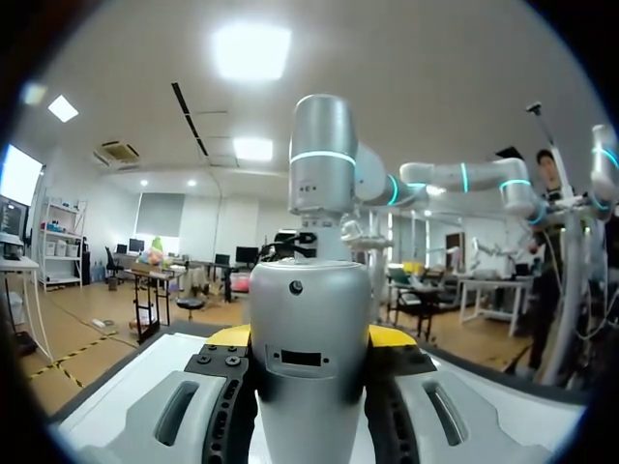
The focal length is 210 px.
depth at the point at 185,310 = 2.5 metres
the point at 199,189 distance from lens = 4.3 metres
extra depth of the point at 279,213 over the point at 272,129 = 2.5 metres
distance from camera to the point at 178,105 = 1.6 metres
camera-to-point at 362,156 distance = 0.3 metres
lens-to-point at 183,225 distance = 4.2 metres
